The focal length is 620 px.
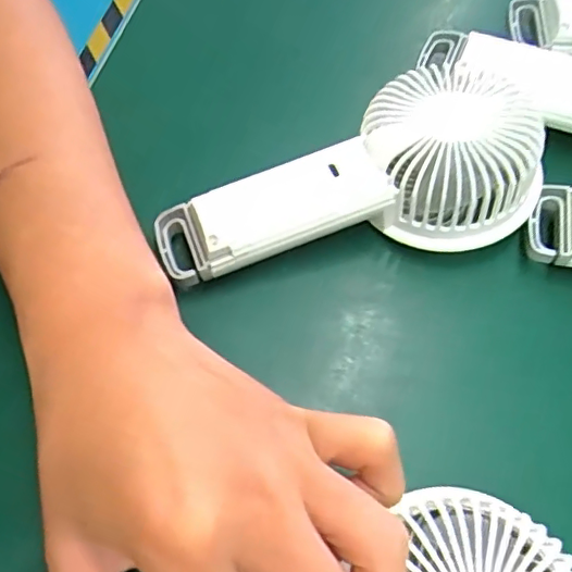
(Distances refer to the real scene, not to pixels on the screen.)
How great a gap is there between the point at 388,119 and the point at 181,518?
0.650 ft

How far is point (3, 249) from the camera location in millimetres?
235

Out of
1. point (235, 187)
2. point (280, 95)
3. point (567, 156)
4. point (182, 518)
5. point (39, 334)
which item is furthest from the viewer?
point (280, 95)

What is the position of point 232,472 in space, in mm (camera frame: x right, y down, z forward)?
(-16, 54, 178)

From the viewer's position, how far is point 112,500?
0.18m

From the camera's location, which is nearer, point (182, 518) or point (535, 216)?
point (182, 518)

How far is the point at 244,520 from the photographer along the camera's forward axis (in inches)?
6.77

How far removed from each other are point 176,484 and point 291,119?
52.8 cm

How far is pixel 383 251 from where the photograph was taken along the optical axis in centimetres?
29.1

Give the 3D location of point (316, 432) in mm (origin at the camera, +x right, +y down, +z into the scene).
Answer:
(11, 50, 211)

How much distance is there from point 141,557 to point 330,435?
0.237ft

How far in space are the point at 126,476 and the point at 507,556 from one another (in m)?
0.13

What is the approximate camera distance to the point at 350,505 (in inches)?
7.30

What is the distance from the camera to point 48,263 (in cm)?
22.0

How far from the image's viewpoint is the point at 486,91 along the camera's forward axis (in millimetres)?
283

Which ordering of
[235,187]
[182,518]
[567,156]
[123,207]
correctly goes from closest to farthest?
[182,518]
[123,207]
[235,187]
[567,156]

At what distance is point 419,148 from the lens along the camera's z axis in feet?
0.89

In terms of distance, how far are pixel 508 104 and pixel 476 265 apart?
7.6cm

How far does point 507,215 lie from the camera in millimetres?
284

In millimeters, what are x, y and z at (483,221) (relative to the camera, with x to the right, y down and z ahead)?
(90, -29, 282)

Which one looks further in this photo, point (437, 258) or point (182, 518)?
point (437, 258)

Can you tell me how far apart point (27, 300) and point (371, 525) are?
14.2 centimetres

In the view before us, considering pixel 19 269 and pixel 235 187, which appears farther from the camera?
pixel 235 187
